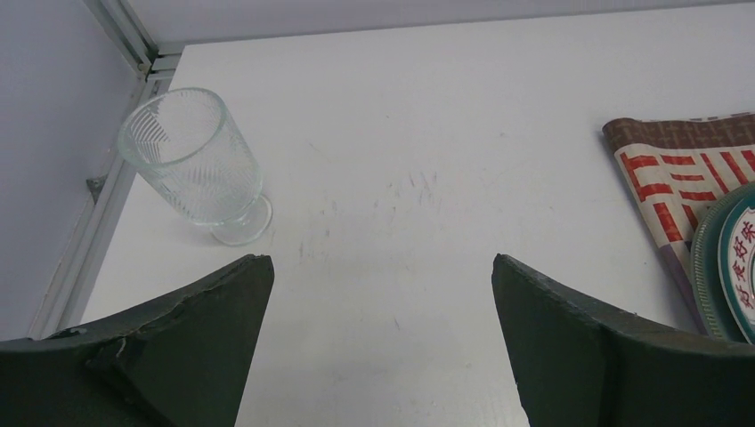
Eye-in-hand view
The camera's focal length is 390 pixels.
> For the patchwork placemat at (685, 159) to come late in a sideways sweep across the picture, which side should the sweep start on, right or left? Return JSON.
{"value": "left"}
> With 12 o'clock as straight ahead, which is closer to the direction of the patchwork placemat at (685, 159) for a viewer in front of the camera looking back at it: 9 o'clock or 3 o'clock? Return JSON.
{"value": "9 o'clock"}
